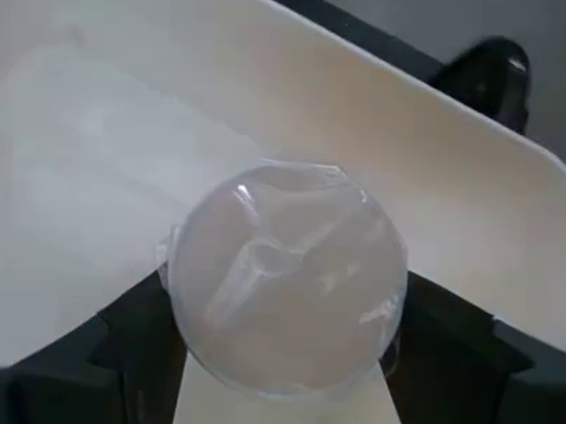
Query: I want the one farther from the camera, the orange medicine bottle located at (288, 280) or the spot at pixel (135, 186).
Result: The spot at pixel (135, 186).
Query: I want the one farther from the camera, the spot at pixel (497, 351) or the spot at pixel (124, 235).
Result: The spot at pixel (124, 235).
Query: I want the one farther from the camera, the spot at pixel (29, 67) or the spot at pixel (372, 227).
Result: The spot at pixel (29, 67).
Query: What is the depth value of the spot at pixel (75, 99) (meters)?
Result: About 0.174 meters.
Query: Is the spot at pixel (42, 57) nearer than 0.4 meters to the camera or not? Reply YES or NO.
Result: YES.
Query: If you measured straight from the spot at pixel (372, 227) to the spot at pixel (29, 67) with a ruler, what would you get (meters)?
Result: About 0.158 meters.
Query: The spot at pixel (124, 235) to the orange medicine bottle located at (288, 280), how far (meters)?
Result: About 0.108 meters.
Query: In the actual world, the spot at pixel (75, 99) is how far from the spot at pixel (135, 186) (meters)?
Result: About 0.043 meters.
